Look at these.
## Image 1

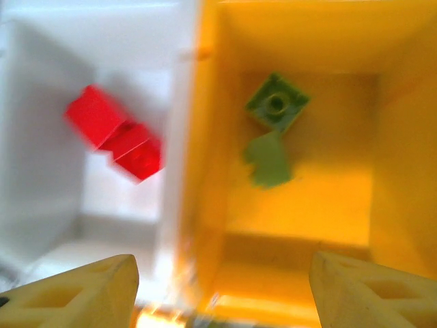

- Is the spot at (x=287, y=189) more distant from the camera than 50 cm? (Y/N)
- N
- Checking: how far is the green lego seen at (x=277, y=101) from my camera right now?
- 17.5 cm
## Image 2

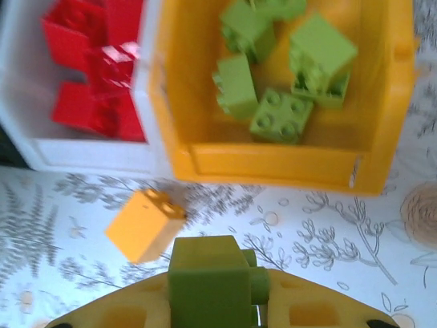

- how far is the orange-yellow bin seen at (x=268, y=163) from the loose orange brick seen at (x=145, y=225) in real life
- 8.8 cm
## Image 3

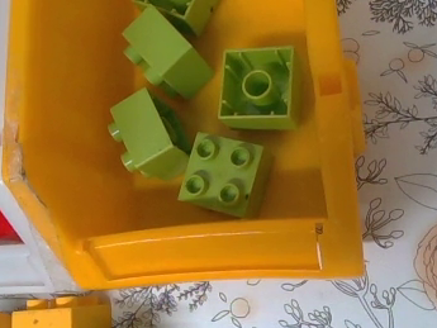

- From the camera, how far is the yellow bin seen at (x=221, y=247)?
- 18.5 cm
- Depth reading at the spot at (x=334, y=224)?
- 16.3 cm
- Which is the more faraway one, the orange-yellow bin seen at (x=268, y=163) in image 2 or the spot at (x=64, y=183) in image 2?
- the spot at (x=64, y=183) in image 2
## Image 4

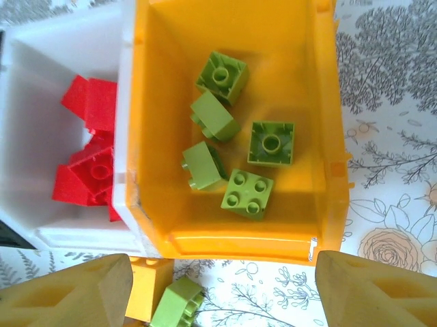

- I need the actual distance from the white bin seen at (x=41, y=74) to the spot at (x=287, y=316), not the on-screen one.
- 28.0 cm
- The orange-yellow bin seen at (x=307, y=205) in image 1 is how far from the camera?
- 18.7 cm
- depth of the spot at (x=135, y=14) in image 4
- 17.4 cm
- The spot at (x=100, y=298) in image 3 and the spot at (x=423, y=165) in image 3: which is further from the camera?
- the spot at (x=100, y=298) in image 3
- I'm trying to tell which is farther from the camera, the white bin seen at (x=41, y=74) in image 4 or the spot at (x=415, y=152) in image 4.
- the white bin seen at (x=41, y=74) in image 4
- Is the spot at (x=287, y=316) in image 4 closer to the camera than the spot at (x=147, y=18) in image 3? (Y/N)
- Y
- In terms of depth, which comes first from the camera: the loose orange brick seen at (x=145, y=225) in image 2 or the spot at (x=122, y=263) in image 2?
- the loose orange brick seen at (x=145, y=225) in image 2
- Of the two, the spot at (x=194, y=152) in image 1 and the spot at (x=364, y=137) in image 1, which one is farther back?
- the spot at (x=364, y=137) in image 1
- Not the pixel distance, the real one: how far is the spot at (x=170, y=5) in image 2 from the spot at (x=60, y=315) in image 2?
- 23.9 cm
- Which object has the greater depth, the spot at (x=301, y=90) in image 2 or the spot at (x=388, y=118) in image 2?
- the spot at (x=301, y=90) in image 2
